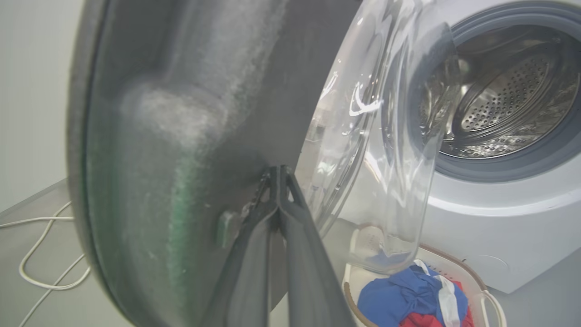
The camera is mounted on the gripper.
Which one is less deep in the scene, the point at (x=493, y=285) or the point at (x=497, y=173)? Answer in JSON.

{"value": "point at (x=497, y=173)"}

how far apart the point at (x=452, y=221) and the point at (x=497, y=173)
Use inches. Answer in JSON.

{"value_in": 5.9}

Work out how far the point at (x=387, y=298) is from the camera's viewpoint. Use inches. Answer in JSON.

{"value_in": 19.7}

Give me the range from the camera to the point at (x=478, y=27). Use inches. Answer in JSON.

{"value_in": 14.0}

